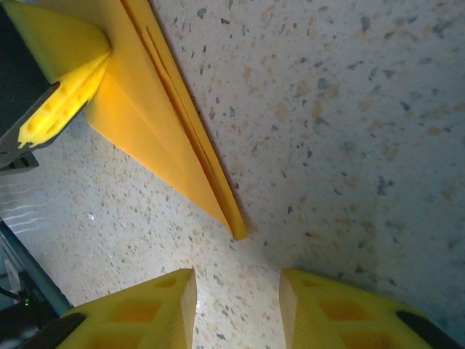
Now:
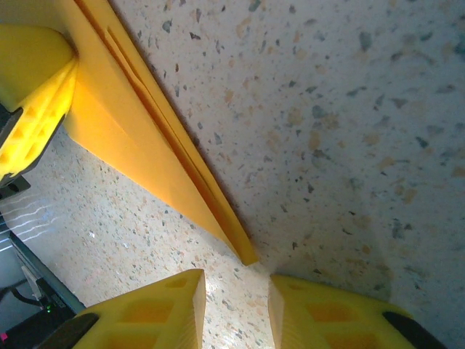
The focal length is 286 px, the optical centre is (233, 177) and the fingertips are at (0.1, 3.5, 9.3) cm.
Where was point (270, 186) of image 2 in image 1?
[274, 153]
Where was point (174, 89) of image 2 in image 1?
[199, 68]
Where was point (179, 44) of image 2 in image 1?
[210, 28]
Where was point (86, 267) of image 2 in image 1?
[78, 254]
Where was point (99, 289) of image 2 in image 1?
[86, 276]
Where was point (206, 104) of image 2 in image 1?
[226, 80]
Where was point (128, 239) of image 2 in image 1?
[128, 218]
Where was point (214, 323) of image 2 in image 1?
[202, 301]
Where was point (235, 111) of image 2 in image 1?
[251, 86]
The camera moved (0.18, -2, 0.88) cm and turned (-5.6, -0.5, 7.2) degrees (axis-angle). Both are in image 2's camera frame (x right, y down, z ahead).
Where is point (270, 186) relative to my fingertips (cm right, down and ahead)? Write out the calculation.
Same point in image 1: (274, 153)
Lens distortion: small
With the camera's turn undone = (274, 153) rotated by (5.6, 0.5, -7.2) degrees = (272, 119)
Parallax in y = 119 - 186 = -67 px
Pixels from centre = 119 - 177 = -58 px
Depth = (focal length × move down - pixels from centre × move ahead) / parallax = (286 × (-2) - (-58) × 0.88) / (-67) = (-572 - (-51.04)) / (-67) = -520.96 / (-67) = 7.8 cm
Right of the camera = (x - centre x) × depth / focal length = (270 - 233) × 7.8 / 286 = 1.0 cm
Down from the camera = (y - centre y) × depth / focal length = (186 - 177) × 7.8 / 286 = 0.2 cm
Offset = (right, down, depth) - fingertips = (1.0, 0.2, 7.8) - (0.1, 3.5, 9.3) = (0.9, -3.3, -1.5) cm
If I closed now, would that point be between the fingertips? no
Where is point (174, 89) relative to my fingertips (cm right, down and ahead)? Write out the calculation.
Same point in image 1: (199, 68)
Lens distortion: small
With the camera's turn undone = (199, 68) rotated by (5.6, 0.5, -7.2) degrees = (184, 40)
Parallax in y = 40 - 89 = -49 px
Pixels from centre = 40 - 177 = -137 px
Depth = (focal length × move down - pixels from centre × move ahead) / parallax = (286 × (-2) - (-137) × 0.88) / (-49) = (-572 - (-120.56)) / (-49) = -451.44 / (-49) = 9.2 cm
Right of the camera = (x - centre x) × depth / focal length = (174 - 233) × 9.2 / 286 = -1.9 cm
Down from the camera = (y - centre y) × depth / focal length = (89 - 177) × 9.2 / 286 = -2.8 cm
Offset = (right, down, depth) - fingertips = (-1.9, -2.8, 9.2) - (0.1, 3.5, 9.3) = (-2.0, -6.3, -0.1) cm
If I closed now, would that point be between the fingertips? no
